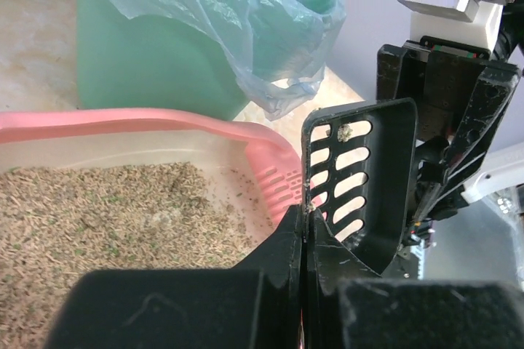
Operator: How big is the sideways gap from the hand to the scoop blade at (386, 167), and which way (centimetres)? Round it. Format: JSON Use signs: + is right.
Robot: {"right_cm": 5}
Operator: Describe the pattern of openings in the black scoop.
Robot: The scoop has a row of elongated, rounded slots running across it.
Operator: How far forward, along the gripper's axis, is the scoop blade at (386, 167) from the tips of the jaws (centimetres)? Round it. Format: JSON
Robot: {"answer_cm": 4}
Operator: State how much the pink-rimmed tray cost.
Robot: The photo can't show its price.
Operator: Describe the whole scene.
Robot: A black slotted scoop is held by a black and white robotic gripper beside a pink-rimmed tray filled with tan, pellet-like granules. Behind the tray is a green container with a translucent bluish plastic bag over its edge. Dark gripper parts fill the bottom of the view.
